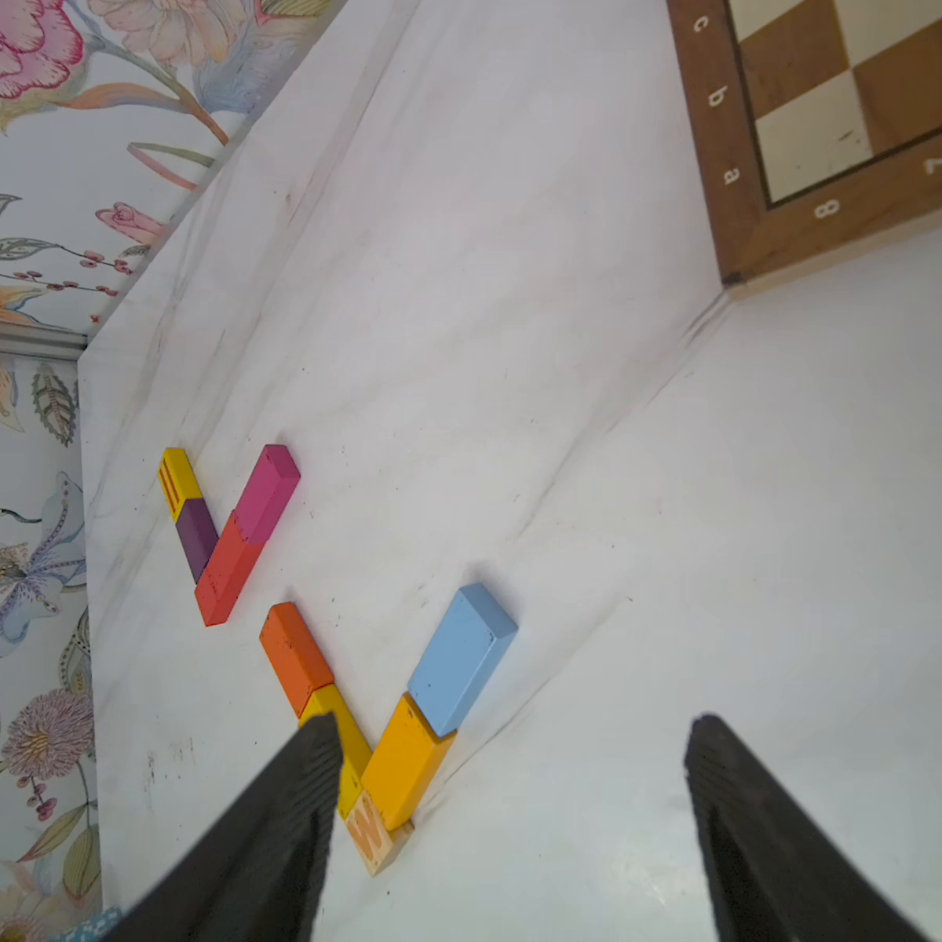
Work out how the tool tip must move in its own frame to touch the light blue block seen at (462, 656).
left: 2.2 centimetres, down: 9.1 centimetres, forward: 10.8 centimetres
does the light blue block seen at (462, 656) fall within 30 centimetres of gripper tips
yep
